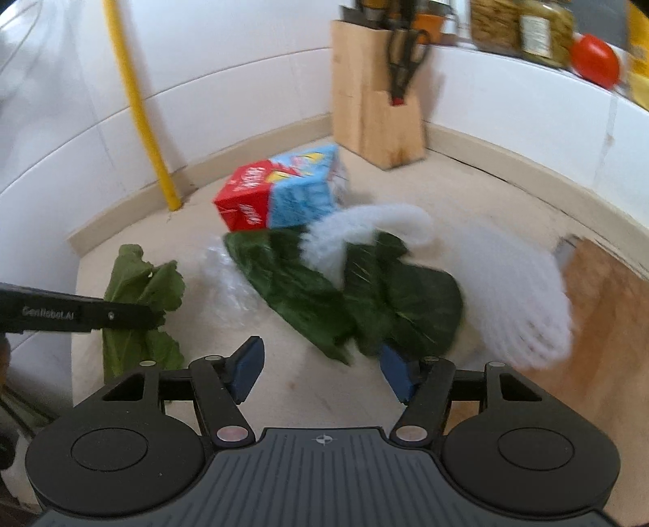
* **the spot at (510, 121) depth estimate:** 30.0 cm.
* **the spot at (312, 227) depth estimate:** 22.8 cm.
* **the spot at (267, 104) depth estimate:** 43.9 cm.
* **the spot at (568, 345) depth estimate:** 12.2 cm.
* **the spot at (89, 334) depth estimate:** 25.1 cm.
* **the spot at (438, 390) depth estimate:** 7.4 cm.
